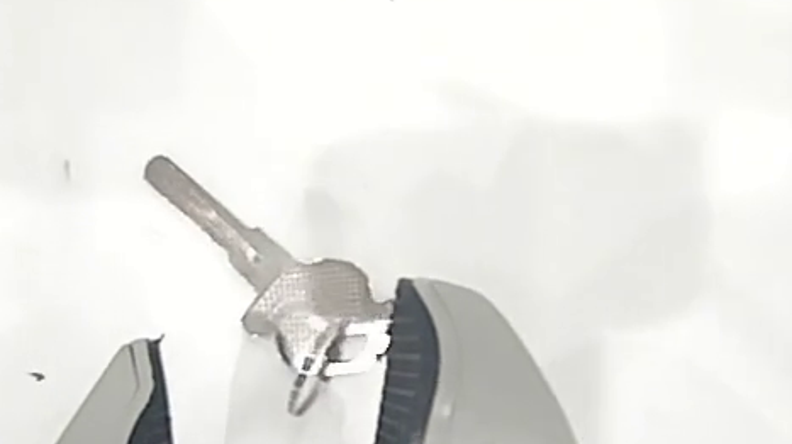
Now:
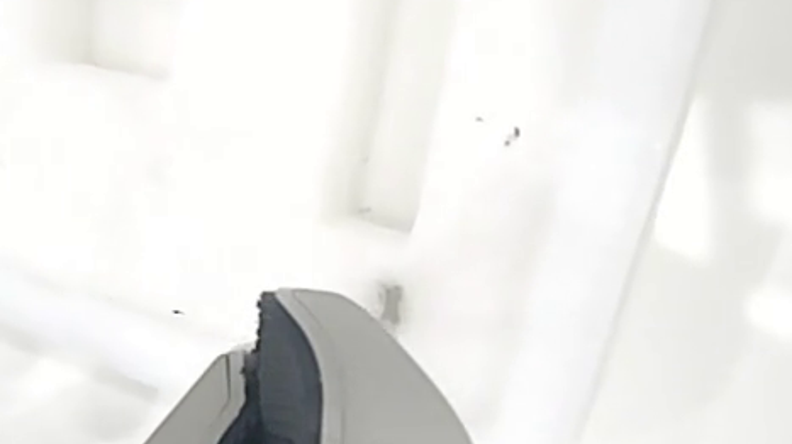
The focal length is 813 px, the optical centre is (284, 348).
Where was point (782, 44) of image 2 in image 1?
out of view
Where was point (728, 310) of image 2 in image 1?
out of view
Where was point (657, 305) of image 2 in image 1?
out of view
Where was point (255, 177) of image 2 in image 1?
out of view
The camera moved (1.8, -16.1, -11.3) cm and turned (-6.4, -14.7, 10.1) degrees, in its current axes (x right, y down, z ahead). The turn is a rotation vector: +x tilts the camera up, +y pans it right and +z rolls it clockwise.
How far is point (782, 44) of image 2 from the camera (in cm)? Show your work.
In image 1: out of view, so can't triangulate
Depth by eye ≈ 16.6 cm
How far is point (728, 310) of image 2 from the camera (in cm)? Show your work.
In image 1: out of view, so can't triangulate
Depth by eye ≈ 18.4 cm
